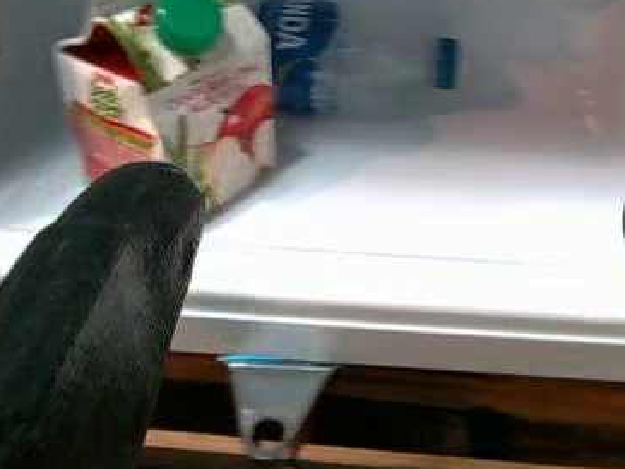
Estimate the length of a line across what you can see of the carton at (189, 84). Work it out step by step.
True size: about 9.4 cm
Edge pixels: (68, 115), (271, 64)
Size in the image = sqrt((271 - 68)^2 + (115 - 64)^2) = 209 px
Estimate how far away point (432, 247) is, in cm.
31.1
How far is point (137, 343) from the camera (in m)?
0.07
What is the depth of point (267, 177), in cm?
35.0
